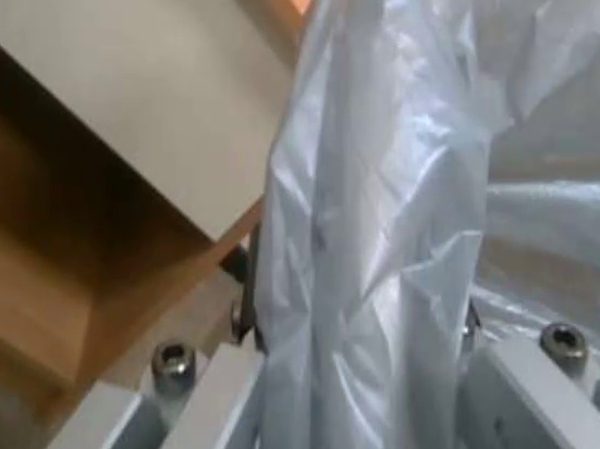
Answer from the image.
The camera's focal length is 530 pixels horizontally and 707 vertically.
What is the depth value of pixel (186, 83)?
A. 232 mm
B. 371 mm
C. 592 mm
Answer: B
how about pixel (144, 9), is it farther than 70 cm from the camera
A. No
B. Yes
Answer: A
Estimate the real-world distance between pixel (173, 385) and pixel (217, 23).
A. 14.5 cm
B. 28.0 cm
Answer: B
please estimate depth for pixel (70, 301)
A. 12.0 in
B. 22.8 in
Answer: B
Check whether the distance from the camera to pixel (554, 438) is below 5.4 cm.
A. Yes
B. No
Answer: B
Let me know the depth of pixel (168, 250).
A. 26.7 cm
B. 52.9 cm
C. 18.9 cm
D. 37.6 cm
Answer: B
